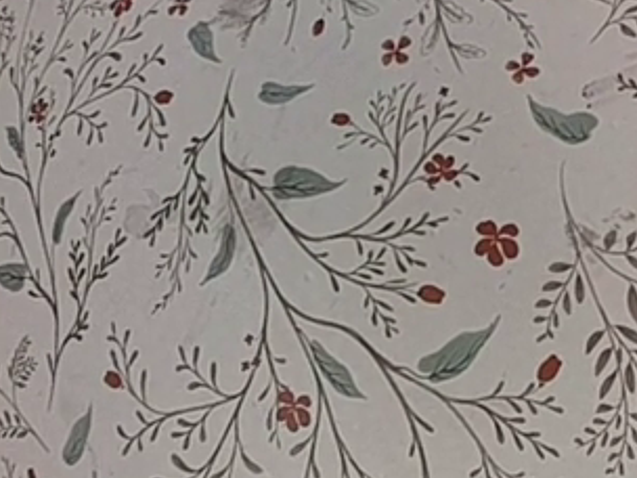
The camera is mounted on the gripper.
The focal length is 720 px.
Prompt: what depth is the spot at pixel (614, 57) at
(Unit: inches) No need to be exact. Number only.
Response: 9

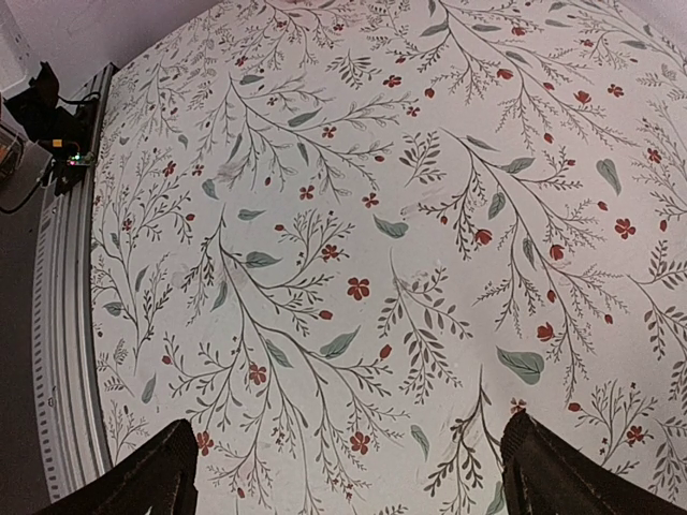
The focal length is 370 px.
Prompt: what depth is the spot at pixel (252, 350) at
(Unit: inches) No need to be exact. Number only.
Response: 10

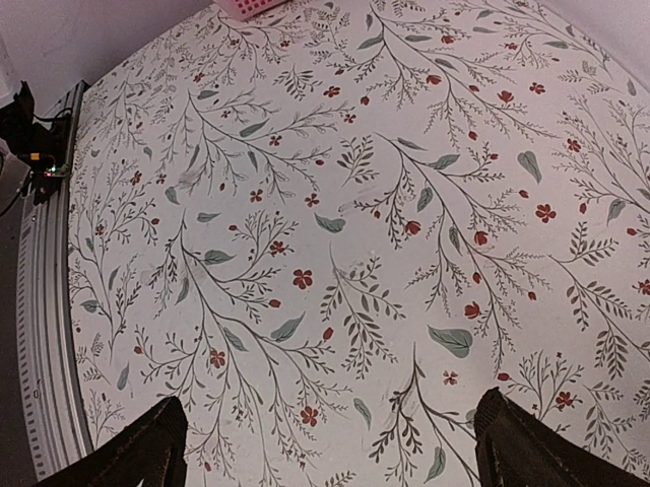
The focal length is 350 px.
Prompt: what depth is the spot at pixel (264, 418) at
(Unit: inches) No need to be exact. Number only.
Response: 9

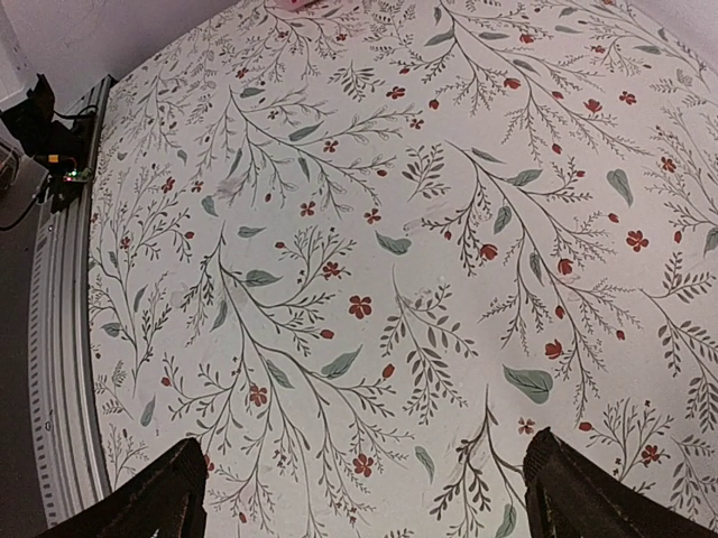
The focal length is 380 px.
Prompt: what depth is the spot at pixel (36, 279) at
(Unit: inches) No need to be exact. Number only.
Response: 15

